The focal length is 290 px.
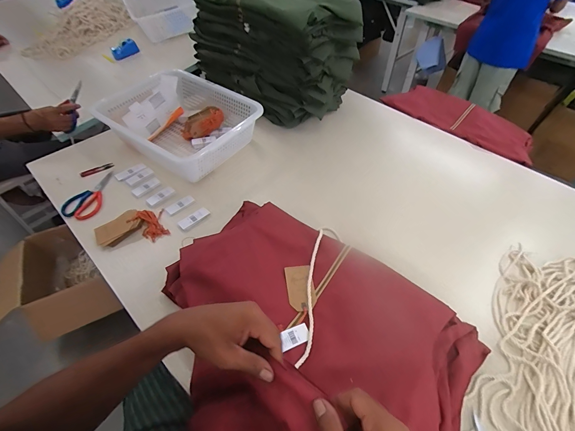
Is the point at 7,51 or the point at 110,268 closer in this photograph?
the point at 110,268

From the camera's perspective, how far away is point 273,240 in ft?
2.192

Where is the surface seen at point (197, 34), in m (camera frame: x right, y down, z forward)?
(-0.335, -0.676, 1.094)

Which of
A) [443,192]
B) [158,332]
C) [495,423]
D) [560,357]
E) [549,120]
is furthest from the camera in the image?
[549,120]

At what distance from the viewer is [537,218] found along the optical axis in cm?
102.5

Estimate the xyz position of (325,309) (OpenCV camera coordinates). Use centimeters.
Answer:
(7.9, 19.4, 60.3)

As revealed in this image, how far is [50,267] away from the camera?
1386 mm

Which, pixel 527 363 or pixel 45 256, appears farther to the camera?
pixel 45 256

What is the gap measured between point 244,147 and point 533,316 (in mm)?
909

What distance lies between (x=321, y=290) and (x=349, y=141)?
70.2cm

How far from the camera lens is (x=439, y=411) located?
0.488 m

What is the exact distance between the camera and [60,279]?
55.78 inches

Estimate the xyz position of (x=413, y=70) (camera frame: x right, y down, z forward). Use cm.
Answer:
(99.7, -114.6, 231.6)

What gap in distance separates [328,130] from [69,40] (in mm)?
1317

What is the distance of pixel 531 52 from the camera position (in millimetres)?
1645

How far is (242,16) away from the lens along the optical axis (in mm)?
955

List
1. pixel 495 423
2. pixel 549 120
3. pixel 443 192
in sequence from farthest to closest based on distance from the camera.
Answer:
pixel 549 120 → pixel 443 192 → pixel 495 423

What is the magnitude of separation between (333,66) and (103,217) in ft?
2.940

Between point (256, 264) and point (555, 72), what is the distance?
2.360 metres

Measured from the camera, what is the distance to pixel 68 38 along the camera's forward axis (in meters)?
1.386

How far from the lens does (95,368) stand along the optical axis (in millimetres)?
326

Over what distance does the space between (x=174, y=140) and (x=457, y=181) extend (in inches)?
42.59

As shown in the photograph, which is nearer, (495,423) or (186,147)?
(495,423)
